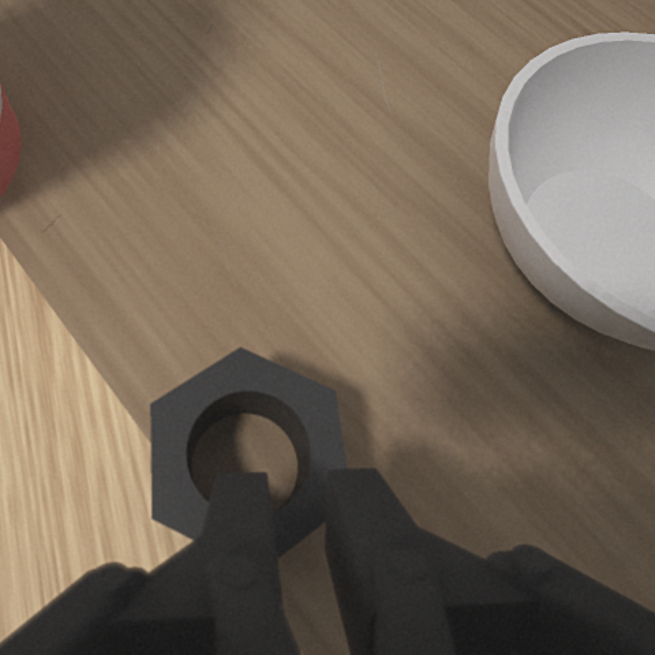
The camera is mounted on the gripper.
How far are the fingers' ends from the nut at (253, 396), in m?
About 0.030 metres straight-line.

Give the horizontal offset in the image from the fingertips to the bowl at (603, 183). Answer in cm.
10.0 centimetres right or so.

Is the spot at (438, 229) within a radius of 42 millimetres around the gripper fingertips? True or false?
false

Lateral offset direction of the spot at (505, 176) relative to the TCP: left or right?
right

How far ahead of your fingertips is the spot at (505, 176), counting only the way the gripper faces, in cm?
Close to 4.6 centimetres.

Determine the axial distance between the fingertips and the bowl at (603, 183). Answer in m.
Still 0.082 metres.

